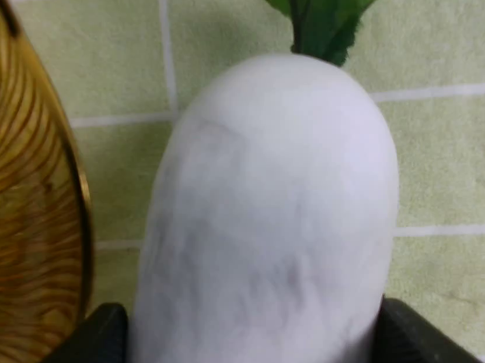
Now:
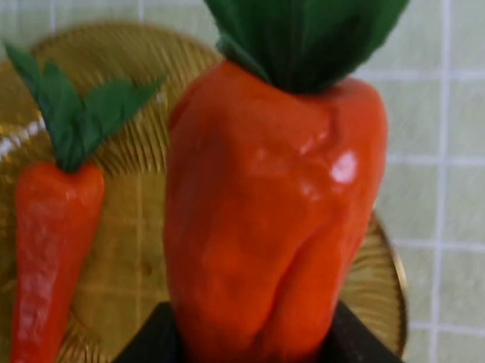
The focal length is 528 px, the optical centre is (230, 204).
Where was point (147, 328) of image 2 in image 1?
on the gripper
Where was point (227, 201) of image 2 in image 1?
moved
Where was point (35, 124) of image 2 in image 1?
out of view
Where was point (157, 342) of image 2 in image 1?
on the gripper
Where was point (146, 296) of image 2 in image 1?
out of view
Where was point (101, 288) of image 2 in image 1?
out of view
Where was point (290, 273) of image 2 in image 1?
moved
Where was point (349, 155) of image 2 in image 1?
moved
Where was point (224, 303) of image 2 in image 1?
moved
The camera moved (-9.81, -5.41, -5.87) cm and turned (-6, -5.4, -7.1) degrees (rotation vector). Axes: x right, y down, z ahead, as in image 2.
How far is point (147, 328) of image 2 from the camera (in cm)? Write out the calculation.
In image 1: it moves with the camera, so can't triangulate
Depth by eye ≈ 10.1 cm
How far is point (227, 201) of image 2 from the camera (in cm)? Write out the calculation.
In image 1: it moved, so can't triangulate
Depth by eye ≈ 7.9 cm
